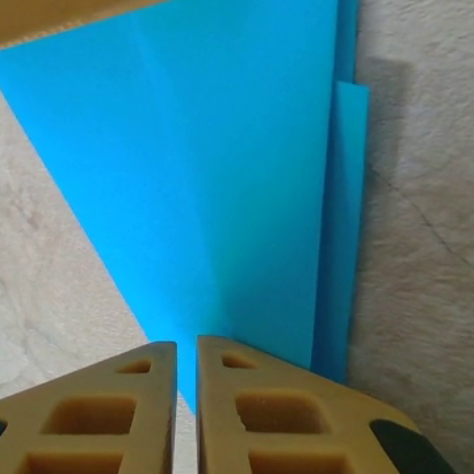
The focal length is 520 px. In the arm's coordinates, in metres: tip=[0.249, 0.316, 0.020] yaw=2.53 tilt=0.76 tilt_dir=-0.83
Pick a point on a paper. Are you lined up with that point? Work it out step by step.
Paper: pixel (214, 166)
Going straight down, the gripper lands at: (214, 343)
Offset right in the picture ≈ 0.001 m
Offset up in the picture ≈ 0.036 m
Picture right, in the arm's axes = (cos(yaw), sin(yaw)) = (cos(2.53), sin(2.53)) = (-0.819, 0.574)
Picture up, in the arm's axes = (-sin(yaw), cos(yaw)) = (-0.574, -0.819)
Move = offset right × picture right + offset up × picture up = 0.001 × (-0.819, 0.574) + 0.036 × (-0.574, -0.819) = (-0.021, -0.029) m
New position = tip + move = (0.249, 0.316) + (-0.021, -0.029) = (0.228, 0.287) m
Distance to move = √((-0.021)² + (-0.029)²) = 0.036 m
Lined up (within 0.02 m)? 0.036 ≥ 0.02, so no
